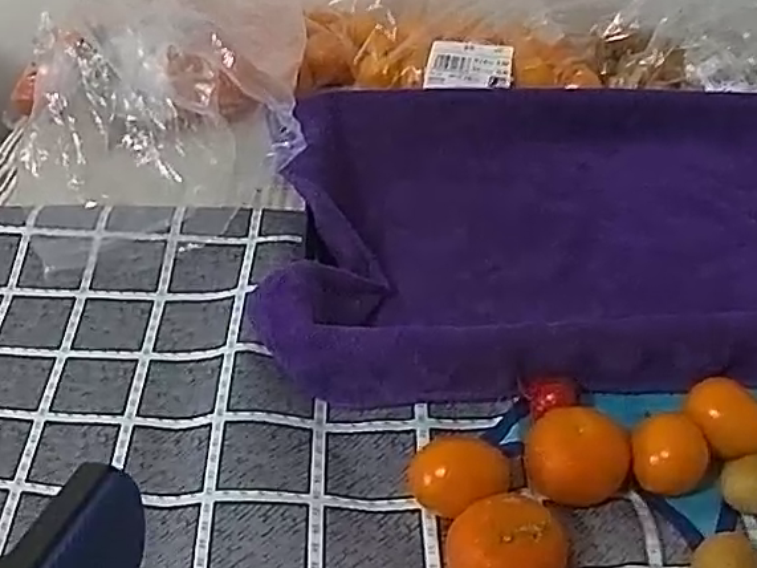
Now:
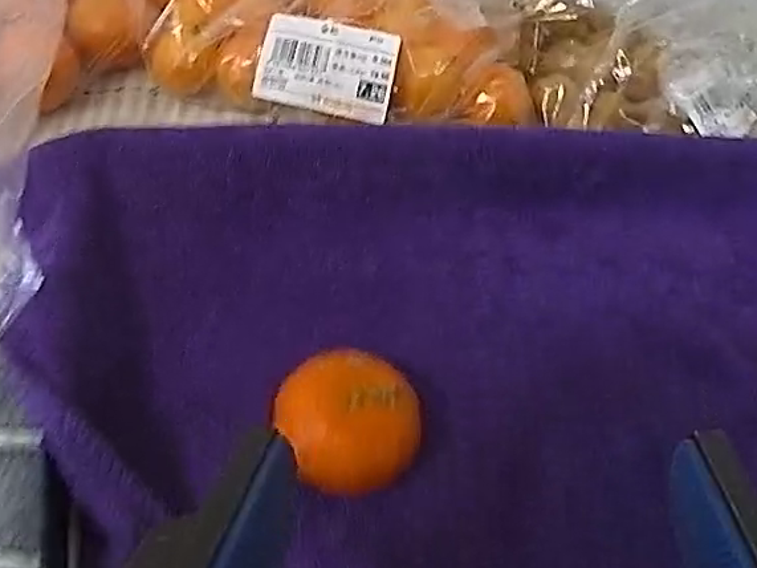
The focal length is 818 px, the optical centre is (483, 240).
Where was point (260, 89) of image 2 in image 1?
[428, 84]
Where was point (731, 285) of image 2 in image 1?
[734, 180]
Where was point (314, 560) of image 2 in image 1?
[455, 286]
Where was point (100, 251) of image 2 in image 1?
[336, 145]
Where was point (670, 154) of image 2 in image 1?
[684, 102]
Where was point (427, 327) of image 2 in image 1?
[529, 192]
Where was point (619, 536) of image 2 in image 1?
[642, 287]
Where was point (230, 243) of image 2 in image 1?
[411, 152]
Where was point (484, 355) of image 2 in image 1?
[563, 204]
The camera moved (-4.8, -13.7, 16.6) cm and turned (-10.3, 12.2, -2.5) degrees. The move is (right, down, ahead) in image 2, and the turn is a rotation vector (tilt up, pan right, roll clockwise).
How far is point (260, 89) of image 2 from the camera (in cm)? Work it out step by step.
In image 1: (428, 84)
Lens distortion: too large to triangulate
Depth ≈ 31.9 cm
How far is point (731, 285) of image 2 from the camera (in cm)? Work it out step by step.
In image 1: (734, 180)
Lens distortion: too large to triangulate
Depth ≈ 32.1 cm
